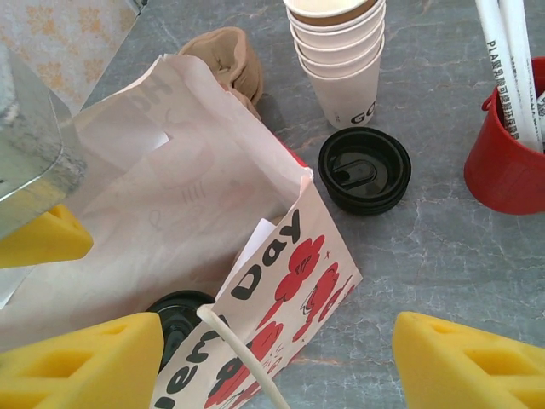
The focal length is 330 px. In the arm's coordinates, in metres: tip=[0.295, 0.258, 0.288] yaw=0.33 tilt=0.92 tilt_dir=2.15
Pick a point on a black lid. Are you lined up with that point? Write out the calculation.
Black lid: pixel (364, 165)
Spot straight below the gripper: (361, 345)
Error right in the image: about 0.025 m
Error up in the image: about 0.173 m
Image right, in the arm's axes = (cos(yaw), sin(yaw)) = (cos(0.33), sin(0.33)) = (0.946, 0.324)
Image up, in the arm's axes = (-sin(yaw), cos(yaw)) = (-0.324, 0.946)
Move = error right * image right + error up * image up = 0.025 * (0.946, 0.324) + 0.173 * (-0.324, 0.946) = (-0.032, 0.172) m
New position = tip + move = (0.295, 0.258) + (-0.032, 0.172) = (0.263, 0.430) m
Distance to move = sqrt((-0.032)^2 + 0.172^2) = 0.175 m
Lined up (within 0.02 m)? 0.175 >= 0.02, so no
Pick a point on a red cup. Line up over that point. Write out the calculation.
Red cup: pixel (504, 172)
Spot straight below the gripper: (361, 345)
Error right in the image: about 0.141 m
Error up in the image: about 0.133 m
Image right, in the arm's axes = (cos(yaw), sin(yaw)) = (cos(0.33), sin(0.33)) = (0.946, 0.324)
Image up, in the arm's axes = (-sin(yaw), cos(yaw)) = (-0.324, 0.946)
Move = error right * image right + error up * image up = 0.141 * (0.946, 0.324) + 0.133 * (-0.324, 0.946) = (0.090, 0.172) m
New position = tip + move = (0.295, 0.258) + (0.090, 0.172) = (0.385, 0.430) m
Distance to move = sqrt(0.090^2 + 0.172^2) = 0.194 m
Lined up before the move (within 0.02 m)? 0.194 >= 0.02, so no
